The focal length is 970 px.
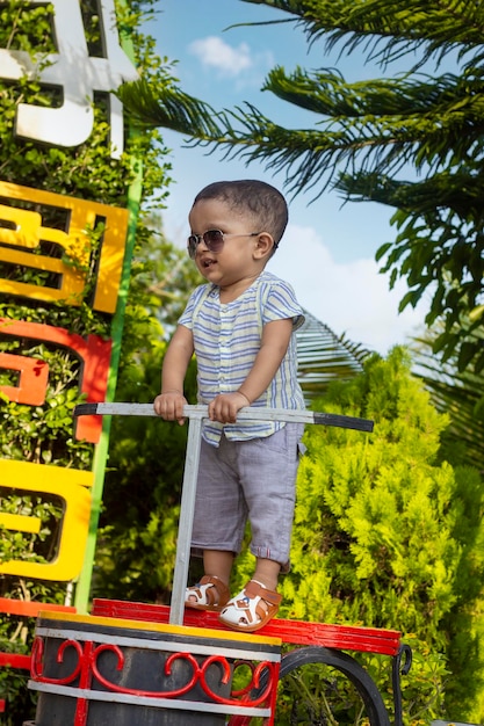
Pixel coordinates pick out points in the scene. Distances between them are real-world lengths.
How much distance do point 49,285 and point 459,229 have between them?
2.01 metres

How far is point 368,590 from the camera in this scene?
412 cm

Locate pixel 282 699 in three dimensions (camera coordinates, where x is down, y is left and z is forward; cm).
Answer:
(141, -17, 406)

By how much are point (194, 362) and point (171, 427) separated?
1.46ft

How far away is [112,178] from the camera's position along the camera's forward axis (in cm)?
485

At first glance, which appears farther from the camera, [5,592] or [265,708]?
[5,592]

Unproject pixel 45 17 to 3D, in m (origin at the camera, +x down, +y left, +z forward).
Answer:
(-1.73, 0.98, 4.85)

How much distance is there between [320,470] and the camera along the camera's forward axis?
4.25 metres

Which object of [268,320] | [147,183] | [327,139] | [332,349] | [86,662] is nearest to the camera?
[86,662]

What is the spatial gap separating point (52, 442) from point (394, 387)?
1.66 metres

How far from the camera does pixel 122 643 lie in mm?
2115

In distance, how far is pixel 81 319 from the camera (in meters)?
4.70

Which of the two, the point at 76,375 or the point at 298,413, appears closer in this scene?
the point at 298,413

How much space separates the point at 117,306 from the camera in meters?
4.82

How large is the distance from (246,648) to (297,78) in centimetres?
290

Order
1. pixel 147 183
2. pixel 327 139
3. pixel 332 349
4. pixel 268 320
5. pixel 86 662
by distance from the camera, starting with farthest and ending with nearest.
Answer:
pixel 332 349
pixel 147 183
pixel 327 139
pixel 268 320
pixel 86 662

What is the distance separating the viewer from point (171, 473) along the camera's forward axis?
5.54m

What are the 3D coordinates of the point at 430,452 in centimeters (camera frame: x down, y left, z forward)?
(41, -86, 441)

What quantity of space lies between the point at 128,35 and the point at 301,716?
346 cm

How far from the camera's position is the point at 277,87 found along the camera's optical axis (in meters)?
4.32

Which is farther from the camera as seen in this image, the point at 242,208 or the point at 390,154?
the point at 390,154

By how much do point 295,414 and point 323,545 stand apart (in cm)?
215

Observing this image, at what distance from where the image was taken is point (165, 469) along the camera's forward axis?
5.57 metres
